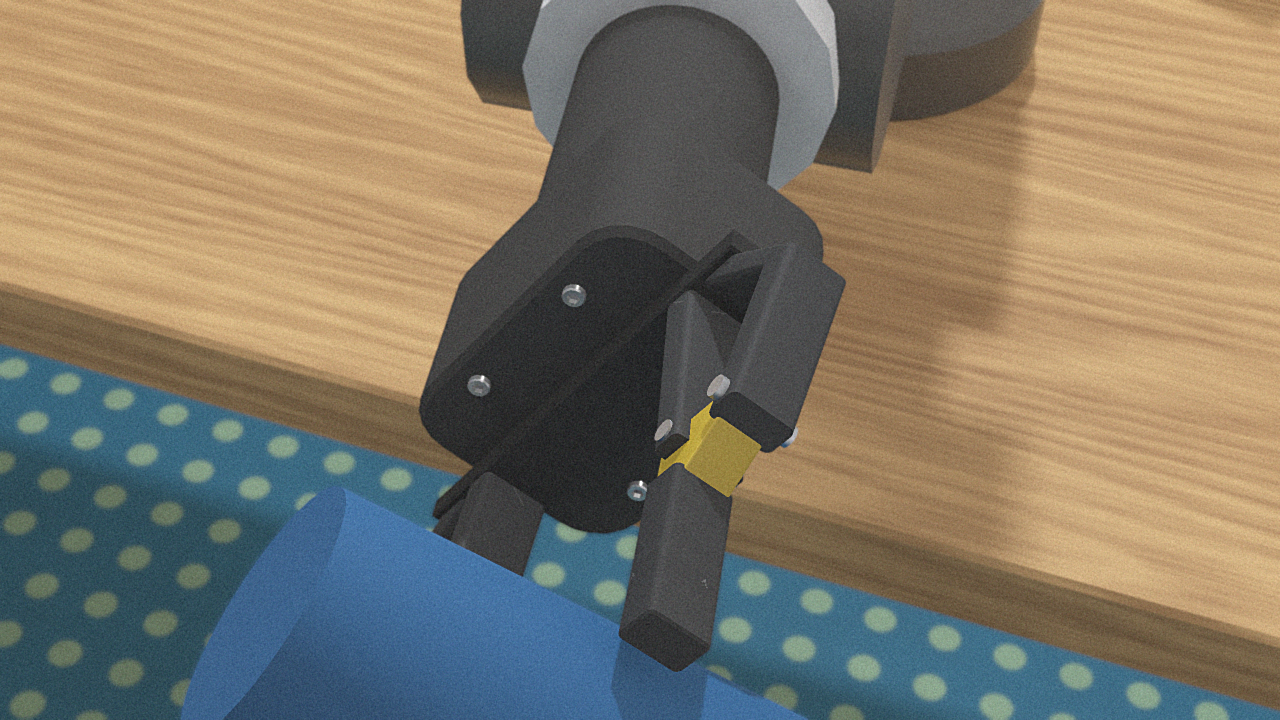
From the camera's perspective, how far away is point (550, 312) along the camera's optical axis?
0.410 metres

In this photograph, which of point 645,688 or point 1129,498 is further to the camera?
point 1129,498

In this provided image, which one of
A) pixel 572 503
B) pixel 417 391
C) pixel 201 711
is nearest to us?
pixel 201 711

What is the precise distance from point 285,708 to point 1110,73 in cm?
52.4

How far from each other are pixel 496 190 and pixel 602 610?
3.669ft

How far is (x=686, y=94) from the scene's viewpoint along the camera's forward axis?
46.4 centimetres

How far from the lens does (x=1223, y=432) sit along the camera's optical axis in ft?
2.001

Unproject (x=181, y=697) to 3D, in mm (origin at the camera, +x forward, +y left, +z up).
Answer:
(1674, 383, -282)

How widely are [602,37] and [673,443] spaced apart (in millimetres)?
167

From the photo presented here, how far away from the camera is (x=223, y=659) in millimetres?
334

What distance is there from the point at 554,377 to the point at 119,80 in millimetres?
358

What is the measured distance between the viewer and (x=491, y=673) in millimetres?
321

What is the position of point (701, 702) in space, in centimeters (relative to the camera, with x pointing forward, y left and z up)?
(34.2, -1.0, -5.8)

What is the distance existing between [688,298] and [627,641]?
0.085 meters

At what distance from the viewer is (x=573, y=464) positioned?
429 millimetres

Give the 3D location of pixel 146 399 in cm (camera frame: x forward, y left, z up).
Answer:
(193.5, 47.6, -3.8)

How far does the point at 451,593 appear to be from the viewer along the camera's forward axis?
32.4cm

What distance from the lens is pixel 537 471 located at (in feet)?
1.416

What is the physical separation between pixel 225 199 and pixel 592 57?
0.223m

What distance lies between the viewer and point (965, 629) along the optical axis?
176.8 centimetres

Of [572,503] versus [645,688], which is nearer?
[645,688]

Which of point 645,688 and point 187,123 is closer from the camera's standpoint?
point 645,688

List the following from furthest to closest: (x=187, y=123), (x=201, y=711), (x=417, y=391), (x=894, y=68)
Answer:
(x=187, y=123), (x=417, y=391), (x=894, y=68), (x=201, y=711)
